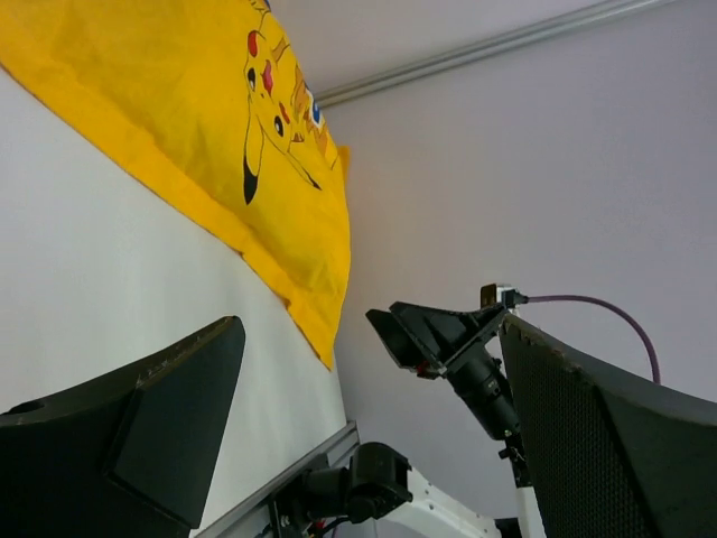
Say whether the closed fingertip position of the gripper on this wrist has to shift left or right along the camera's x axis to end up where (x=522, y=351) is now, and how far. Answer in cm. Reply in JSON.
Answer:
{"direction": "right", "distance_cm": 4.5}

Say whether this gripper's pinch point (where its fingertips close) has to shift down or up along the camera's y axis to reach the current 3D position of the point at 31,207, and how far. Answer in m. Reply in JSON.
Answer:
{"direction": "up", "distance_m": 0.064}

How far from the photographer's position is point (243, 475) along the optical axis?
0.499m

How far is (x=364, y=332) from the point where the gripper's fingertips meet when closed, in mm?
805

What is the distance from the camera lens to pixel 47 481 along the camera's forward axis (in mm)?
62

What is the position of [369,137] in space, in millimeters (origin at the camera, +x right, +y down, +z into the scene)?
(11, -304, 1004)

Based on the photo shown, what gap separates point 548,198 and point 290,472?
0.694 m

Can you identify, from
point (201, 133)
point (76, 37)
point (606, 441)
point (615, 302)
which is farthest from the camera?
point (615, 302)

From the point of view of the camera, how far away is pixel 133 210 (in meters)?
0.417

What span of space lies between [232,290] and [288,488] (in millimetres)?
272

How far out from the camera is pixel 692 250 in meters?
0.794

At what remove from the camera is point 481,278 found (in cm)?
89.7

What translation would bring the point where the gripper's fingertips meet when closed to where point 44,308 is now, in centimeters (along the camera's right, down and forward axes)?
(-22.8, 0.9, 15.8)

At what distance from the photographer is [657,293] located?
31.55 inches

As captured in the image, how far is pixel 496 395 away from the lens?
48.5cm

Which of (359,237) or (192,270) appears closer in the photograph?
(192,270)

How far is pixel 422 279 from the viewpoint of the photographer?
3.041 ft

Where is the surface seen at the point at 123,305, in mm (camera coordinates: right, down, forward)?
(-210, 31, 379)

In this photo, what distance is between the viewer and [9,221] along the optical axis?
29.6 centimetres

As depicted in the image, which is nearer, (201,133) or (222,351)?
(222,351)

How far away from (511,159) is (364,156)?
321 mm

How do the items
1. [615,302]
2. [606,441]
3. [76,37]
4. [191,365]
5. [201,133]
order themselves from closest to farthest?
1. [606,441]
2. [191,365]
3. [76,37]
4. [201,133]
5. [615,302]

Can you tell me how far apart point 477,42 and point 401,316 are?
2.441 feet

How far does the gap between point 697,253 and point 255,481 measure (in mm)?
837

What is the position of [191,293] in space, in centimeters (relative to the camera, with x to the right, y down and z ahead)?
(-18.9, 2.5, 47.6)

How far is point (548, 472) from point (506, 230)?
83.5cm

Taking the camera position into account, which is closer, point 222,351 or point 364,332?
point 222,351
